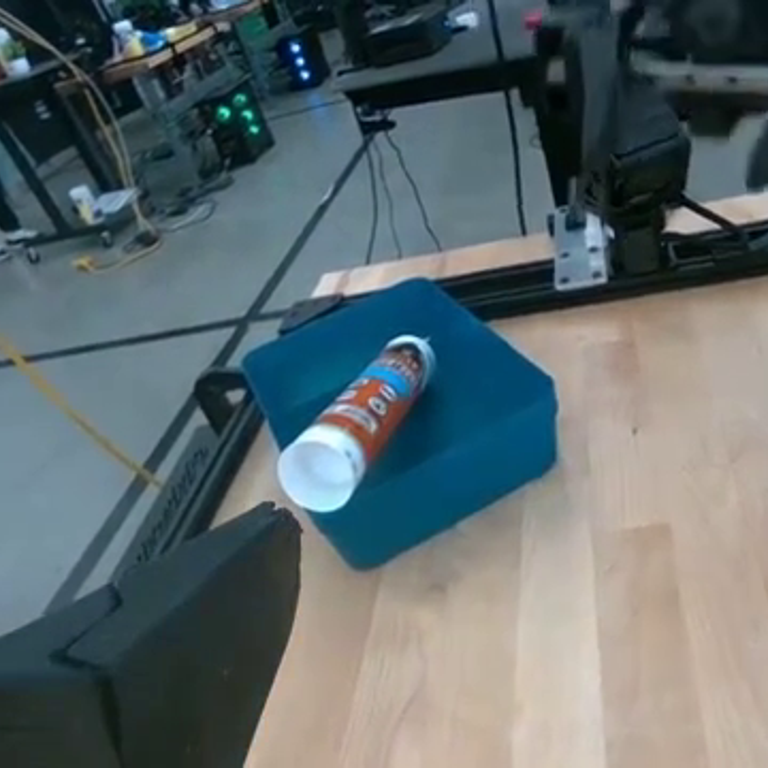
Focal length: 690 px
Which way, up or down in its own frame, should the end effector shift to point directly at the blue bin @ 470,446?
Shift down.
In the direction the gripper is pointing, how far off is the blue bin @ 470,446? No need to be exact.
I'd say 0.31 meters.
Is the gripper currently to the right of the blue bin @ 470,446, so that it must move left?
yes
